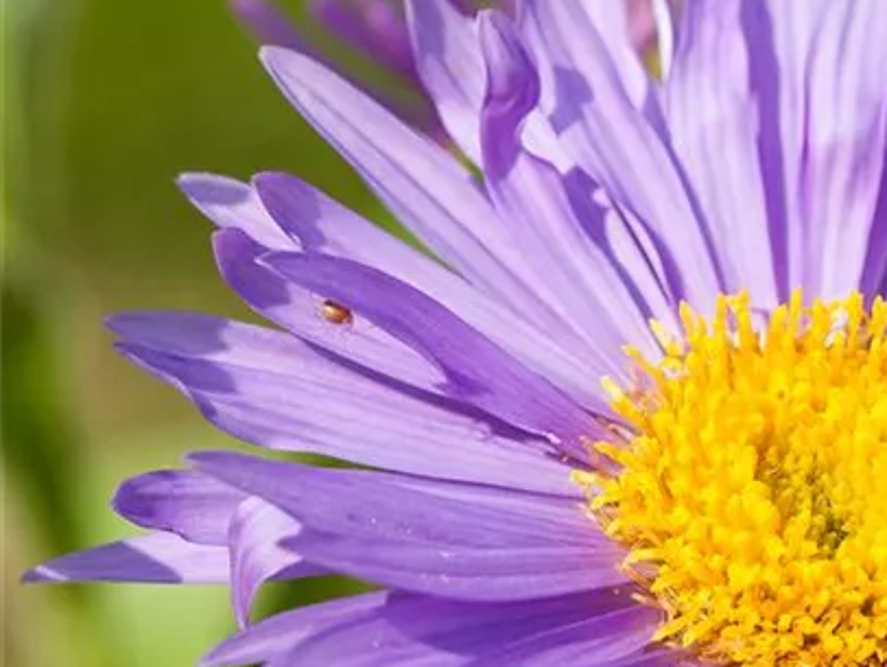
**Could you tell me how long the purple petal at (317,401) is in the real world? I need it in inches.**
About 0.5in.

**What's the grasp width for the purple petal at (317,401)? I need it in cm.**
About 0.3cm.

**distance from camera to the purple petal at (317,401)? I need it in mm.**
About 102mm.

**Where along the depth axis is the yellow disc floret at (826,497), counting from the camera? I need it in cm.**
About 11.4cm.

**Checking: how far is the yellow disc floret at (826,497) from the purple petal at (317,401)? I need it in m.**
About 0.020m.

